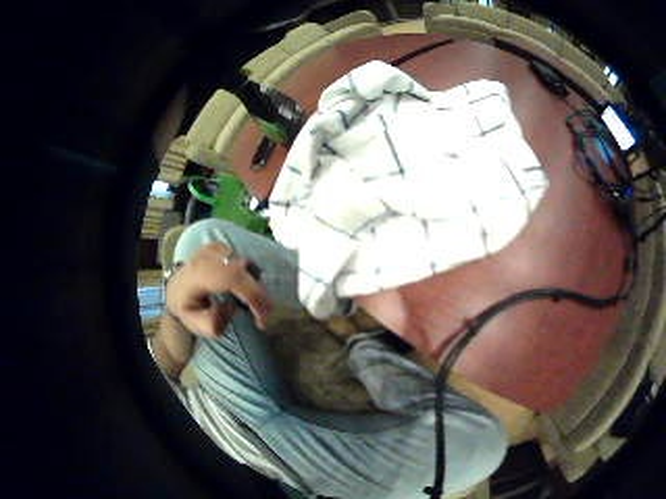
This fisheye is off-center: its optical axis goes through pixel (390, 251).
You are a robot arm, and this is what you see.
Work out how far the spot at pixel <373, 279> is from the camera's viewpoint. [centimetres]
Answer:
17.0 centimetres
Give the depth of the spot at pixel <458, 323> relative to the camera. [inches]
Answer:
6.3 inches
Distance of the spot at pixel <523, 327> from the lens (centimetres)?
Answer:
14.1 centimetres
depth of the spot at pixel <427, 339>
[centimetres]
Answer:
16.6 centimetres
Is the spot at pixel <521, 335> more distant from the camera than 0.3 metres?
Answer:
no
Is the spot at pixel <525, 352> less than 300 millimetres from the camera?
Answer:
yes
